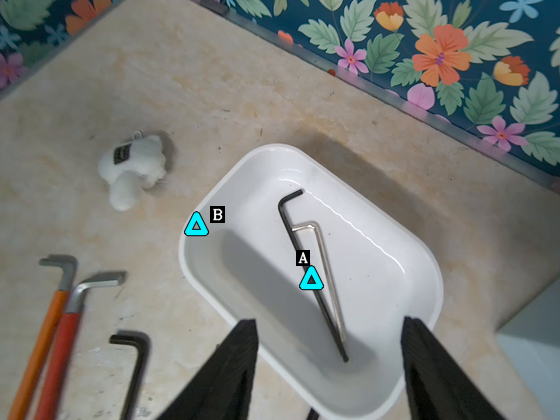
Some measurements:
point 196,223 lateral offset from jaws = left 4.8 inches
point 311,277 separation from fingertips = 8.0 inches
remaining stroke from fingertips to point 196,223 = 6.1 inches
